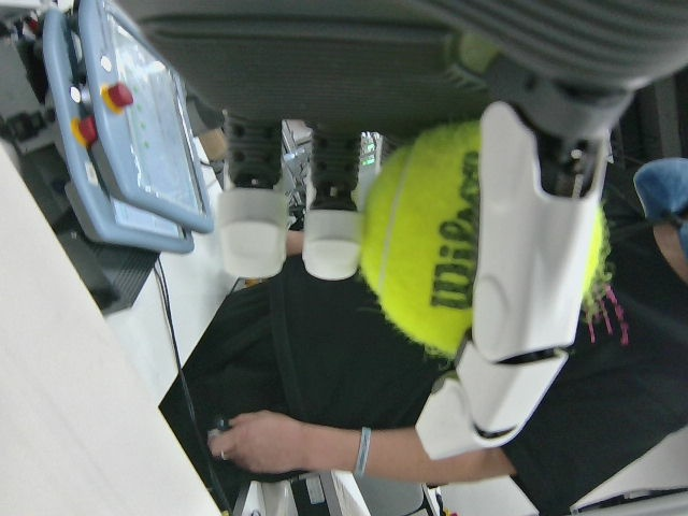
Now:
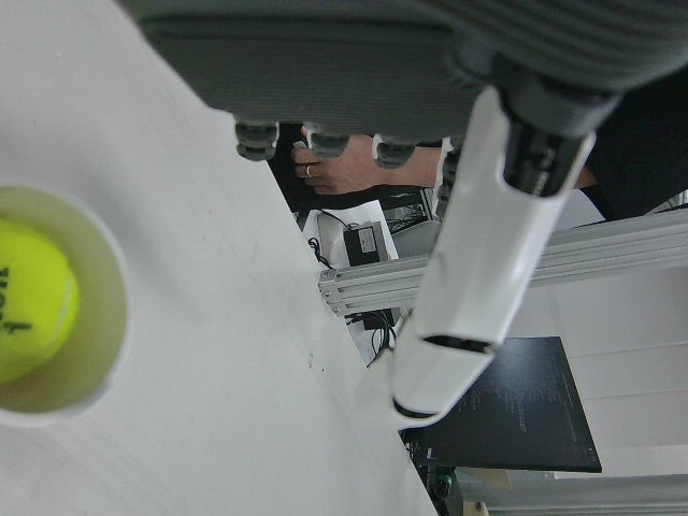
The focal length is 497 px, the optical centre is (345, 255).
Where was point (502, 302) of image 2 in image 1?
moved
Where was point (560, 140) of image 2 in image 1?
on the gripper
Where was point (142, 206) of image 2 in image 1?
out of view
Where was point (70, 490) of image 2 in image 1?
out of view
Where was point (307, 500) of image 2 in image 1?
out of view
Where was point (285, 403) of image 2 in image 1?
out of view
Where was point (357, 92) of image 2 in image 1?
on the gripper
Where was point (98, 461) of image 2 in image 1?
out of view
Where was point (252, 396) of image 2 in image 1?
out of view
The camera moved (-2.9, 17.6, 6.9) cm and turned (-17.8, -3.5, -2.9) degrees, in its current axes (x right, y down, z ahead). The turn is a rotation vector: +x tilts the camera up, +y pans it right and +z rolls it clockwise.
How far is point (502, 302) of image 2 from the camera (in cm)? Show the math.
Match in image 1: it moved, so can't triangulate
Estimated depth ≈ 9.2 cm
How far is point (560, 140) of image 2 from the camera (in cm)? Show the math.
Match in image 1: it moves with the camera, so can't triangulate
Estimated depth ≈ 7.6 cm
